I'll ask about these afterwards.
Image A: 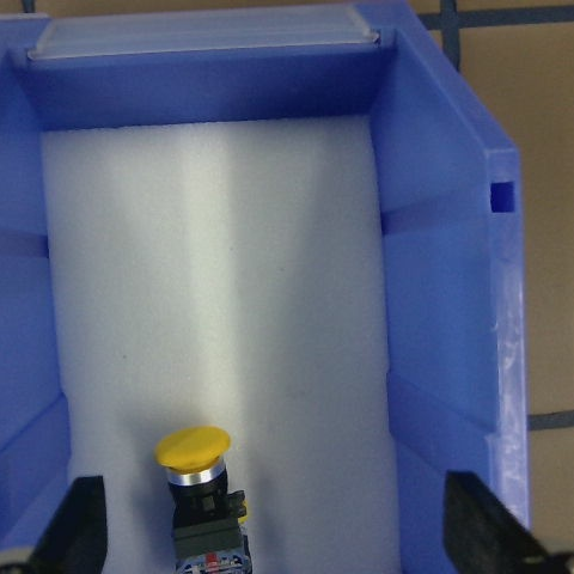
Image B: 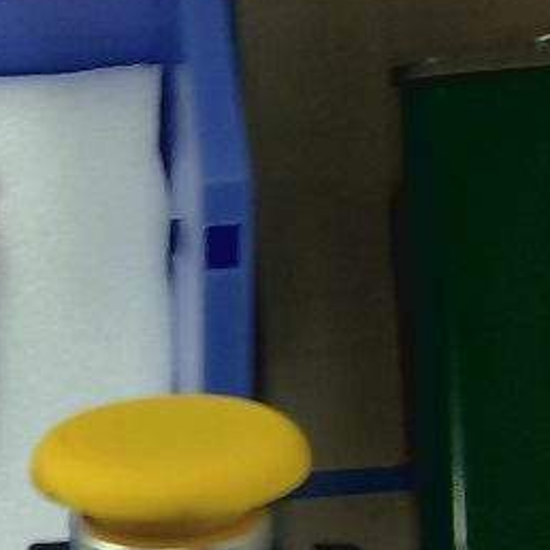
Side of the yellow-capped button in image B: left.
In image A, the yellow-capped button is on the left.
